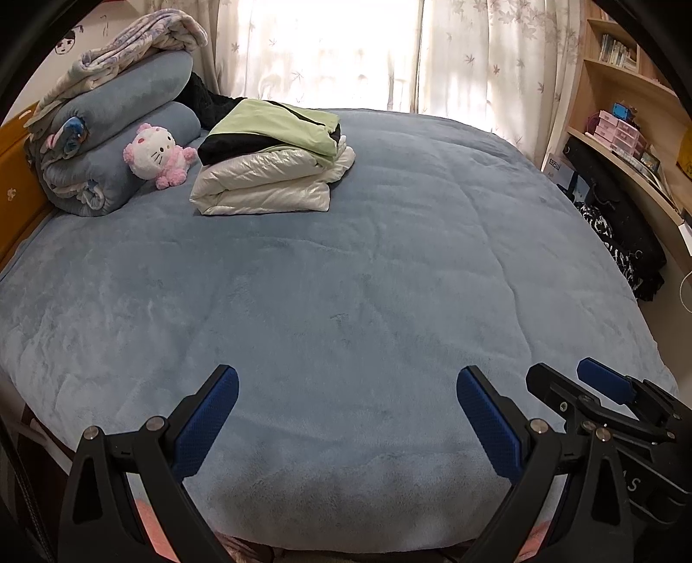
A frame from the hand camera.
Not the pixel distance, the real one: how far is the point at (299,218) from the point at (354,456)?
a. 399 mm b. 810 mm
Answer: a
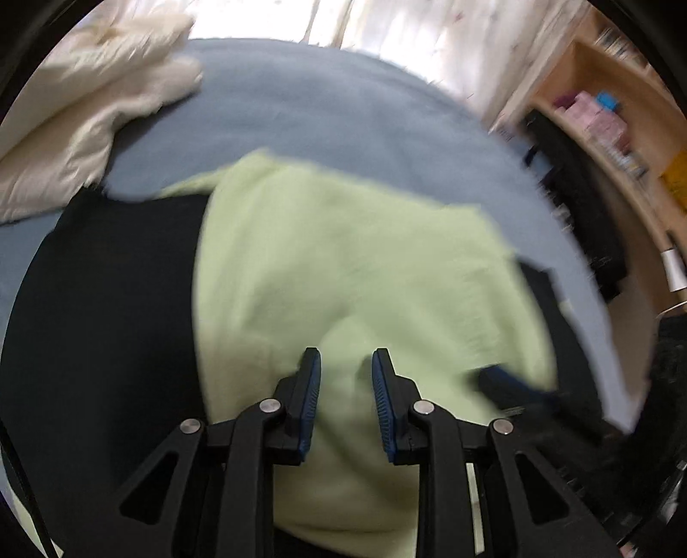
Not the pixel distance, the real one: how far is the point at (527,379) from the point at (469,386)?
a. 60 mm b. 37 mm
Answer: a
